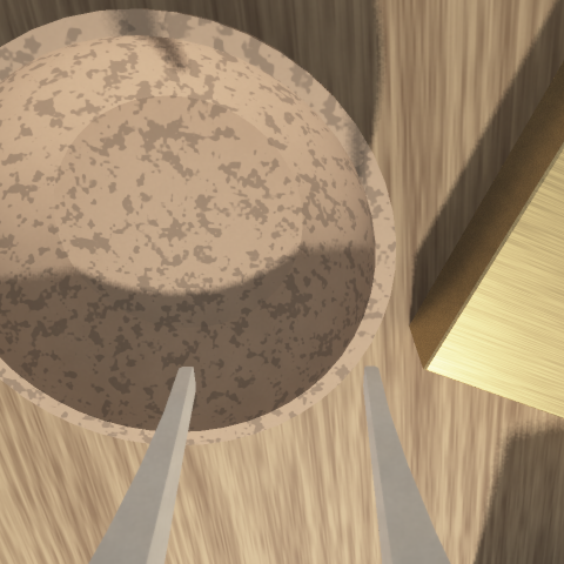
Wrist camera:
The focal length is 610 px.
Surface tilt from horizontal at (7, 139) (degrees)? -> Approx. 52 degrees.
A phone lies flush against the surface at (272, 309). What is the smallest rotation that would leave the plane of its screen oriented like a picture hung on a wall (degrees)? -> Approx. 53 degrees.
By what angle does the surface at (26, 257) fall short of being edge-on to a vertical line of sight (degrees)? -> Approx. 46 degrees.
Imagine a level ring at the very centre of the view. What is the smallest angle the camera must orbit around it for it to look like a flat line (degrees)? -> Approx. 63 degrees.
